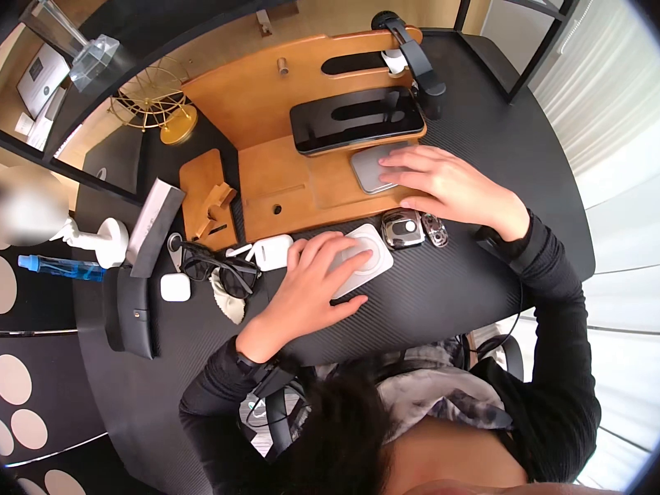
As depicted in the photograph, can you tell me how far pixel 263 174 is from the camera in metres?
0.345

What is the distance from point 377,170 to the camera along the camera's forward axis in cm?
31.5

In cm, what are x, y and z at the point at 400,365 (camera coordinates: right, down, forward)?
(12.1, 20.4, 39.1)

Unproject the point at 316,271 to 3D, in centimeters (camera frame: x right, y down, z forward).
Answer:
(-1.5, 2.6, 27.5)

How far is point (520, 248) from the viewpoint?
225 millimetres

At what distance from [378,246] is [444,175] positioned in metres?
0.120

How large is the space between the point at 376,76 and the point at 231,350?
37.9cm

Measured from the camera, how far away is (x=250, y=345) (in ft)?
0.882

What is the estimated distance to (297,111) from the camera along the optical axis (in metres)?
0.336

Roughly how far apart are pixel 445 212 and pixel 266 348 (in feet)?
0.831

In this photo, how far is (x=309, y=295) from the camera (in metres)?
0.272

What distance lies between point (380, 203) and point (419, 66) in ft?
0.591

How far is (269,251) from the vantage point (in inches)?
12.58

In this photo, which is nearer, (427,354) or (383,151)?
(383,151)

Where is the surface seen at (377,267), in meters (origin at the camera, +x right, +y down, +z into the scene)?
(0.059, 0.025, 0.309)

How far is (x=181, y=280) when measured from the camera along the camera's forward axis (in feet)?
1.107

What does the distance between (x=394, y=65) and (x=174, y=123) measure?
0.416 metres

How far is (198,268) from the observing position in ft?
1.106

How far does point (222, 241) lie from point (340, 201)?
0.177m
